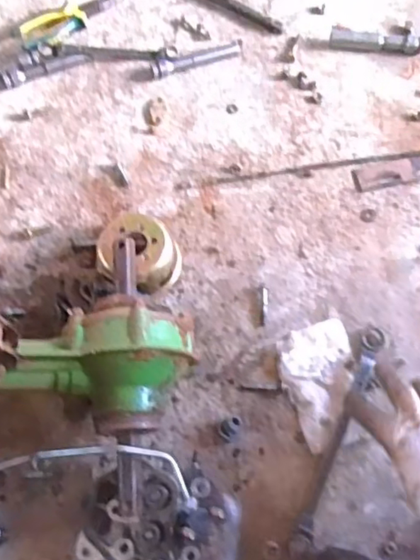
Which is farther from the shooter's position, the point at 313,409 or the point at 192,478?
the point at 313,409

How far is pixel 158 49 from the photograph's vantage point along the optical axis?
83.7 cm

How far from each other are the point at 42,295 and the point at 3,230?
0.110 m

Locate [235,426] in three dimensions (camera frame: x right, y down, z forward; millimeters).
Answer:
(28, 163, 621)

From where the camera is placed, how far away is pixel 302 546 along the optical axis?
1.938ft

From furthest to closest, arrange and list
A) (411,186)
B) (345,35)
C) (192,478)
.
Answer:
1. (345,35)
2. (411,186)
3. (192,478)

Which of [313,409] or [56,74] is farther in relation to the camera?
[56,74]

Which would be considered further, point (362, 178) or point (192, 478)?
point (362, 178)

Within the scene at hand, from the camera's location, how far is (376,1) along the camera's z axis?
871 mm

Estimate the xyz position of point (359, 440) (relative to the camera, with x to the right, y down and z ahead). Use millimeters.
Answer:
(171, 183, 636)

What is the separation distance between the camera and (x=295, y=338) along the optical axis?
67.3cm

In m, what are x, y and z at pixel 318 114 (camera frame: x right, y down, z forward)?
(0.155, -0.235, 0.803)

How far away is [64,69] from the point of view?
82.7cm

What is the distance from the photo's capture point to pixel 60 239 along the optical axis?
0.731 m

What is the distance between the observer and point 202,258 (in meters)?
0.722

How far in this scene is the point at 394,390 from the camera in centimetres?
55.1

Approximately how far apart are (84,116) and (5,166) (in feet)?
0.430

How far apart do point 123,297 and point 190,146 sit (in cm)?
28.4

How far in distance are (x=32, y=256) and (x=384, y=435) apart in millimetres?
470

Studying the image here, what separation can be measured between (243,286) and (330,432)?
20.4 centimetres

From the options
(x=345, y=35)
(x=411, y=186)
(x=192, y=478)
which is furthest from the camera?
(x=345, y=35)

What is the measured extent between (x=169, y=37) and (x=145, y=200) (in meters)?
0.282

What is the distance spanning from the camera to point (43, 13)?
2.797 feet
